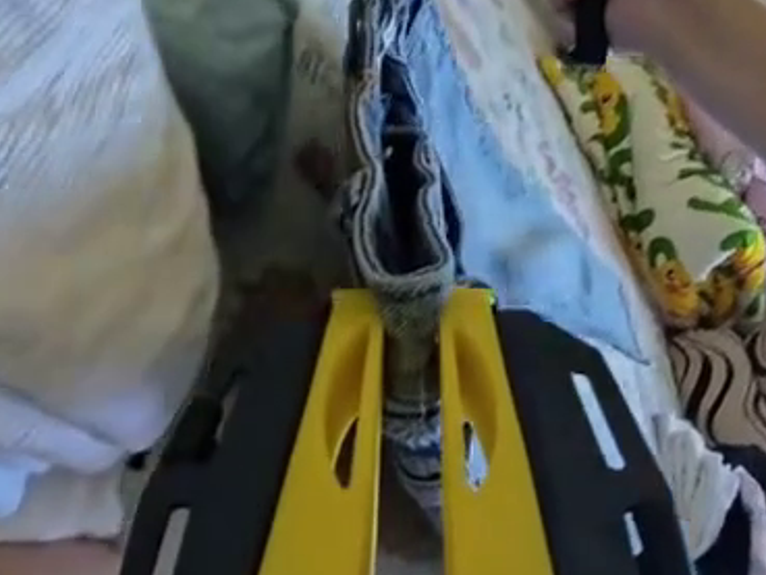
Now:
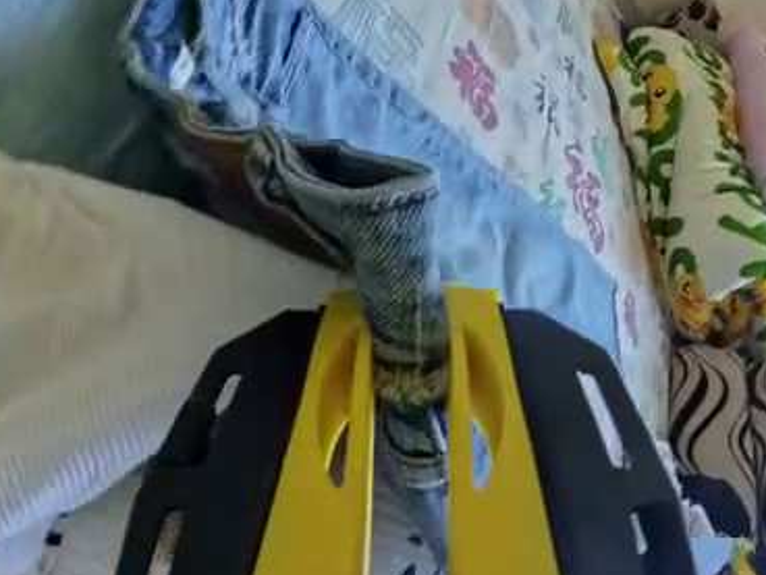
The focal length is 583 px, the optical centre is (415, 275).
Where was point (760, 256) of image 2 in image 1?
[735, 228]
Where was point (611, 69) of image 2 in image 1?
[557, 81]
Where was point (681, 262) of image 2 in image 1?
[661, 251]
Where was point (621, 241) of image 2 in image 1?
[602, 235]
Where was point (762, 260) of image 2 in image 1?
[738, 231]
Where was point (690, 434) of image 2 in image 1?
[706, 412]
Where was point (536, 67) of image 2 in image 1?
[497, 73]
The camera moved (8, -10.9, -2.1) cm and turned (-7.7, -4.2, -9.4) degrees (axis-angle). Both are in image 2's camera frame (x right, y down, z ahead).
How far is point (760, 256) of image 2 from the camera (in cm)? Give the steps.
In image 1: (735, 228)
Lens distortion: too large to triangulate
Depth by eye: about 128.0 cm
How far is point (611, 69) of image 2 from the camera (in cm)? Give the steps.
In image 1: (557, 81)
Lens distortion: too large to triangulate
Depth by eye: about 145.8 cm
